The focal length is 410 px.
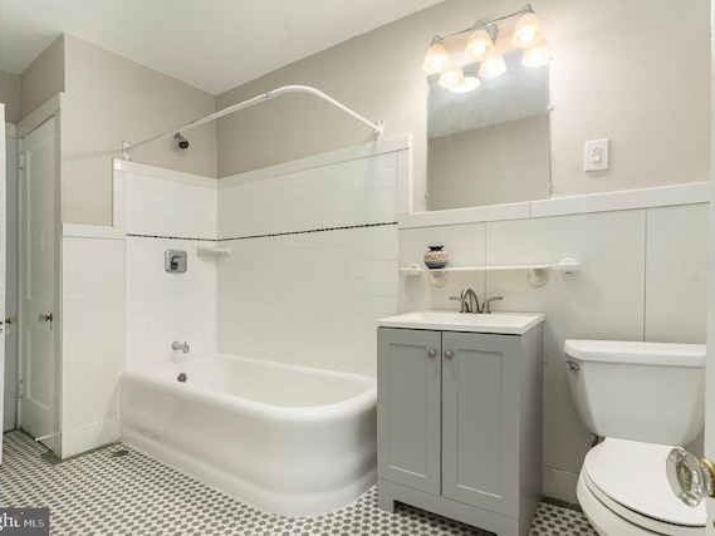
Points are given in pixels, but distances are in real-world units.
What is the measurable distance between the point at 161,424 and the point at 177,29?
7.67 feet

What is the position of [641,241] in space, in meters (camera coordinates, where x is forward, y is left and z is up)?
(1.72, -1.20, 0.11)

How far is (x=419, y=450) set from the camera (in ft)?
5.70

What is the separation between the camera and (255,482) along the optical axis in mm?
1949

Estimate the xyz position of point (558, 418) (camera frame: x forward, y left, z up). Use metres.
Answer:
(1.89, -0.93, -0.70)

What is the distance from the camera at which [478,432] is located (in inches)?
62.7

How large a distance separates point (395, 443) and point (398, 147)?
1555mm

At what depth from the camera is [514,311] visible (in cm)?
200

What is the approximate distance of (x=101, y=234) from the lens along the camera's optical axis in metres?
2.61

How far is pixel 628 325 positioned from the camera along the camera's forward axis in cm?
174

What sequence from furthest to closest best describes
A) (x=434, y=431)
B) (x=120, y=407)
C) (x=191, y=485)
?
(x=120, y=407)
(x=191, y=485)
(x=434, y=431)

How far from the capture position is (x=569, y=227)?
73.2 inches

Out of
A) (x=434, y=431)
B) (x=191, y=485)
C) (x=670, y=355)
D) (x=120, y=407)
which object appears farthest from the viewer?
(x=120, y=407)

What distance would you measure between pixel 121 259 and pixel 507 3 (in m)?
2.69

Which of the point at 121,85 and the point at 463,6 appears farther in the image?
the point at 121,85

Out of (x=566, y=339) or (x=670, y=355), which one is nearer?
(x=670, y=355)

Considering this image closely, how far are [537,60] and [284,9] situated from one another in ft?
4.51

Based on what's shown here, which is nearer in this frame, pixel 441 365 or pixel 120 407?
pixel 441 365

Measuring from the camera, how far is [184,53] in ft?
8.92

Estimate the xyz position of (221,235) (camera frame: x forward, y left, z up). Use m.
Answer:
(3.29, 1.08, 0.26)

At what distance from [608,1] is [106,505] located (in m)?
3.21

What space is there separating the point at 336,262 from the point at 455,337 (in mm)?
1148

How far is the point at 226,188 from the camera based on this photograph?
10.7ft
